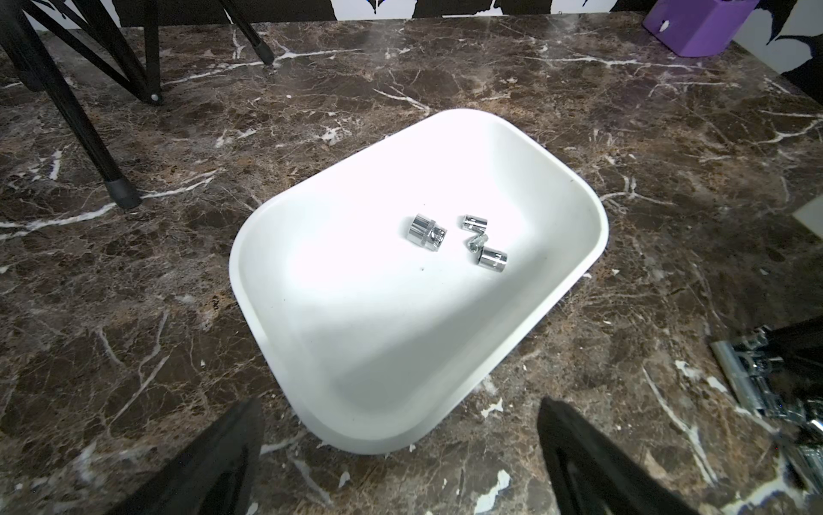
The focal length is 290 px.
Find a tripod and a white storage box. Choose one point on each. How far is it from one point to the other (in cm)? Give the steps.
Tripod: at (111, 178), depth ~ 24.1 cm
White storage box: at (356, 320), depth ~ 22.1 cm
Offset across the image ~ 23.4 cm
Depth offset = 24.1 - 22.1 = 2.0 cm
Total distance = sqrt(offset across the image**2 + depth offset**2) = sqrt(23.4**2 + 2.0**2) = 23.5 cm
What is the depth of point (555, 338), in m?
0.23
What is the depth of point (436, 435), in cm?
19.1
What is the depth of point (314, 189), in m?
0.21
